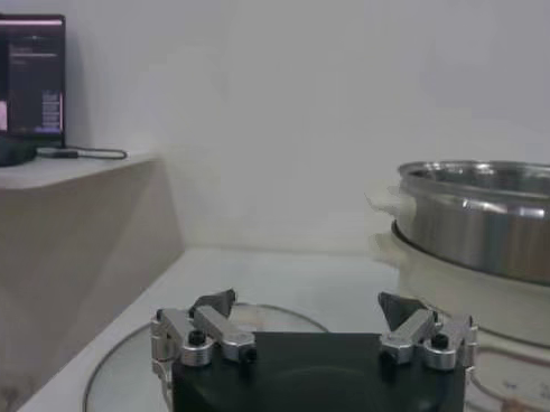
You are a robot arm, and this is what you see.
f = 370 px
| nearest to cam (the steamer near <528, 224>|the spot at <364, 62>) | steamer near <528, 224> |
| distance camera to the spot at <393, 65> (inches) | 27.2 |
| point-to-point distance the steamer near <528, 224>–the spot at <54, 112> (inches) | 33.5 |
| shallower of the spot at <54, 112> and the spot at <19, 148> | spot at <19, 148> |
